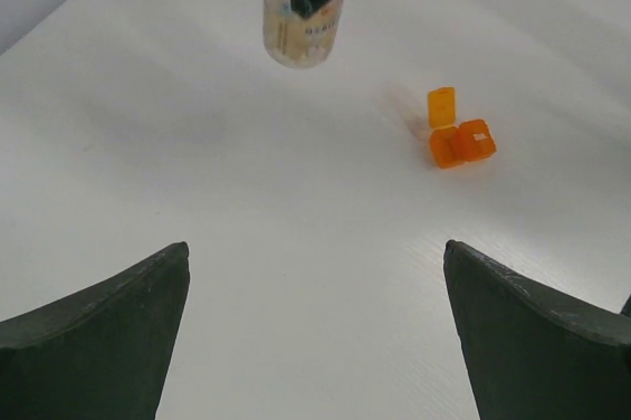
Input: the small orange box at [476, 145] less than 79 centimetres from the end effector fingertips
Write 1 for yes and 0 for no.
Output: 1
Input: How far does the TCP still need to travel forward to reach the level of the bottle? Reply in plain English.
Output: Around 18 centimetres forward.
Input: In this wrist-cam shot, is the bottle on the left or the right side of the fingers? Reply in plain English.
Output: From what I can see, left.
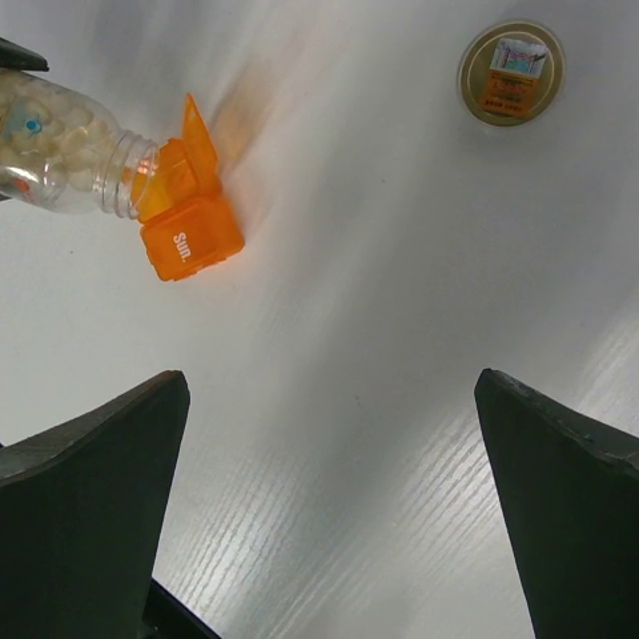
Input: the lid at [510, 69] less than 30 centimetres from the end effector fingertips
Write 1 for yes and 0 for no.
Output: 1
